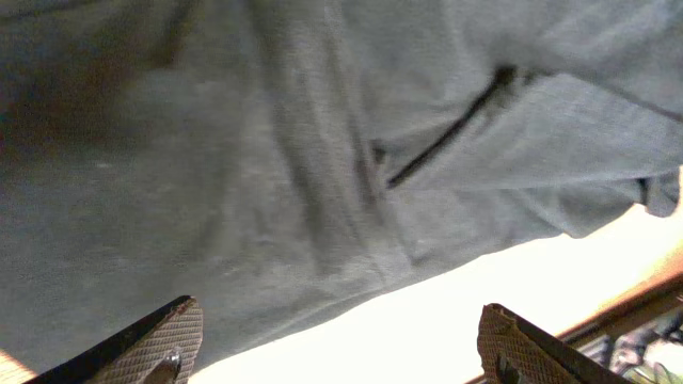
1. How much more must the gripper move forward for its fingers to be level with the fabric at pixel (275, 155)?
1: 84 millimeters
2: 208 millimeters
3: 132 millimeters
1: 84 millimeters
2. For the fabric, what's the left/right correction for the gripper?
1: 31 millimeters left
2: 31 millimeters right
1: 31 millimeters left
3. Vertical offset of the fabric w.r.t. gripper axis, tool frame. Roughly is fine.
16 millimeters up.
